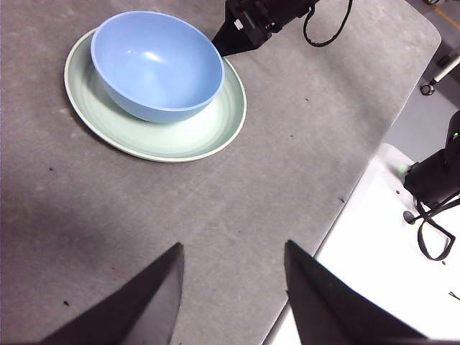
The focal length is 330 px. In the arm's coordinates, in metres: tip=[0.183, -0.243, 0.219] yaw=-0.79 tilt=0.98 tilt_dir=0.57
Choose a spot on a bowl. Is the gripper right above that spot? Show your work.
Bowl: at (154, 60)
Going straight down, the gripper lands at: (167, 329)
Error right in the picture: about -0.053 m
Error up in the picture: about 0.295 m
Picture right, in the arm's axes = (cos(yaw), sin(yaw)) = (cos(-0.79), sin(-0.79)) = (0.704, -0.710)
Picture up, in the arm's axes = (-sin(yaw), cos(yaw)) = (0.710, 0.704)
Move = error right * picture right + error up * picture up = -0.053 * (0.704, -0.710) + 0.295 * (0.710, 0.704) = (0.172, 0.245) m
New position = tip + move = (0.183, -0.243) + (0.172, 0.245) = (0.355, 0.002) m
Distance to move = sqrt(0.172^2 + 0.245^2) = 0.299 m
Lined up (within 0.02 m)? 0.299 >= 0.02, so no
